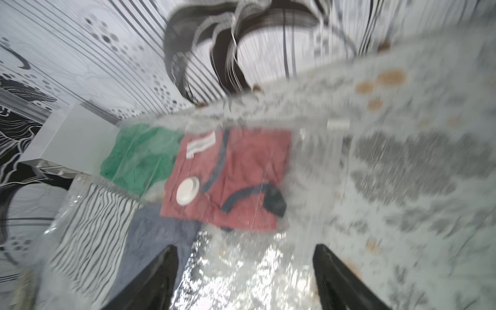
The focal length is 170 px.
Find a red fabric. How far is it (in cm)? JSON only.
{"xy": [257, 154], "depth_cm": 31.7}
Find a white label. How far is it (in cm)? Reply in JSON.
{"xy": [200, 144], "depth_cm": 39.0}
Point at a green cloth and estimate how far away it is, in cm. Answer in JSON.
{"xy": [138, 164], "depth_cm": 46.4}
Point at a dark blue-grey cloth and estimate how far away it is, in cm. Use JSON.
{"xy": [155, 231], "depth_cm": 38.0}
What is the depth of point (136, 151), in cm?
49.0
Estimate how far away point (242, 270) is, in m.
0.274
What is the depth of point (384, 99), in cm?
27.8
